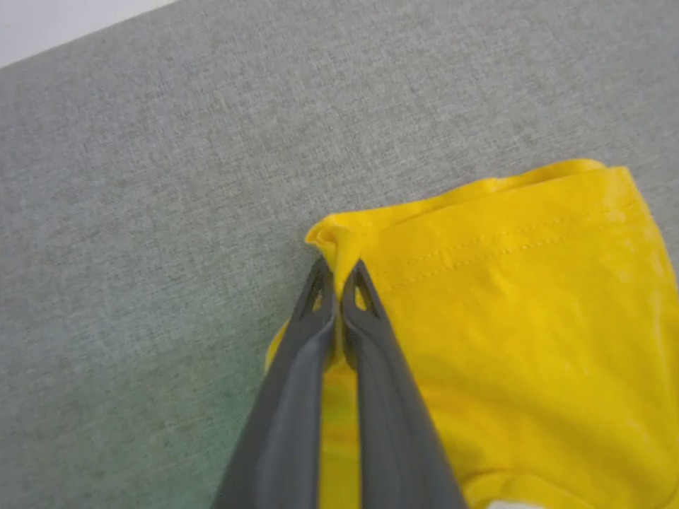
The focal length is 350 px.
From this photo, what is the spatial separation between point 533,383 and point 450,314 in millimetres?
30

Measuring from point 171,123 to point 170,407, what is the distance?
8.5 centimetres

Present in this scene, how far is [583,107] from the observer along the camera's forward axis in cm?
11.2

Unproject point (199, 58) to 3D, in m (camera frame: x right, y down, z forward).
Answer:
(-0.046, -0.064, 0.107)

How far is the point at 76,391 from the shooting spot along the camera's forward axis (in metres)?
0.095

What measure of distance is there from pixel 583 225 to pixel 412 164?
5.8cm

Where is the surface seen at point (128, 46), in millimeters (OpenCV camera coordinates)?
(-71, -70, 109)

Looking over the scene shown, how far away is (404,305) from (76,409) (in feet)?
0.326

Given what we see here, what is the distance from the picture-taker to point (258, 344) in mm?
99

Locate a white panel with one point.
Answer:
(37, 28)

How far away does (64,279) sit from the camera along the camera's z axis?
0.097 metres

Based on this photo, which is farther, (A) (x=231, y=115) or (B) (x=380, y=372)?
(A) (x=231, y=115)

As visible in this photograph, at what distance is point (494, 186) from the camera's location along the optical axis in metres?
0.109

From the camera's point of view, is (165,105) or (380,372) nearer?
(380,372)

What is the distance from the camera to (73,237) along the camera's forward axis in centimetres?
9.8

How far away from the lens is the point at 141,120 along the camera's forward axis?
0.339 feet

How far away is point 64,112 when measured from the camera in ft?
0.339
